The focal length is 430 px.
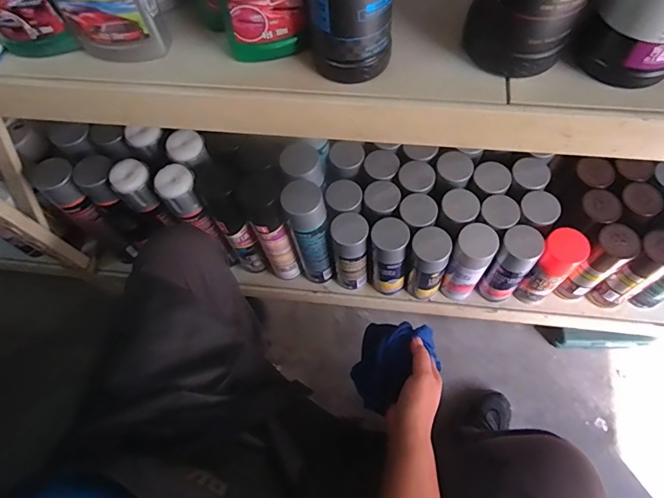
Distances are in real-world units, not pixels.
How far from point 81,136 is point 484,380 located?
892mm

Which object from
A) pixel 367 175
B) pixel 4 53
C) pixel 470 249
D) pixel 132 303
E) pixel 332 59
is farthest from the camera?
pixel 367 175

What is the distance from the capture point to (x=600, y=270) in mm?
686

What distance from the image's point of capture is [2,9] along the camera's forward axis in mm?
375

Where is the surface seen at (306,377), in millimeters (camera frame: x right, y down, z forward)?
(-57, 288, 964)

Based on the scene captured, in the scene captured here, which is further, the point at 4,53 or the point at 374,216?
the point at 374,216

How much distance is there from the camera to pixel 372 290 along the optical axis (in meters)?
0.846

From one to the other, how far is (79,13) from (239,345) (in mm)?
413

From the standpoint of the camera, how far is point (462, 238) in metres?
0.684

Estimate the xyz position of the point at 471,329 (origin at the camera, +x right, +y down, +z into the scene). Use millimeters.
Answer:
(306, 176, 927)

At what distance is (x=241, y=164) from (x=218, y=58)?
0.278m

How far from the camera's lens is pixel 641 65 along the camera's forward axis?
325 mm

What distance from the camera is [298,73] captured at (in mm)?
389

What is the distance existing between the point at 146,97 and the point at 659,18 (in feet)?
1.386

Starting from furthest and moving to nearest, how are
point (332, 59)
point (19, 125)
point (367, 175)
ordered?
point (19, 125) → point (367, 175) → point (332, 59)

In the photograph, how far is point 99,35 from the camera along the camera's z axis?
0.388 m

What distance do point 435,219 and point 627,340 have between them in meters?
0.507

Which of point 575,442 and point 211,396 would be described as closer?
point 211,396

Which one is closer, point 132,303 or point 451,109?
point 451,109

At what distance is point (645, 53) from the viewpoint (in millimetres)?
317

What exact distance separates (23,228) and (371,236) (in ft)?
1.940

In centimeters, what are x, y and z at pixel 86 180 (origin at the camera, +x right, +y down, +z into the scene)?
(-39.0, -10.8, 70.1)

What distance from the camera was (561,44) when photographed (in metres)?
0.339
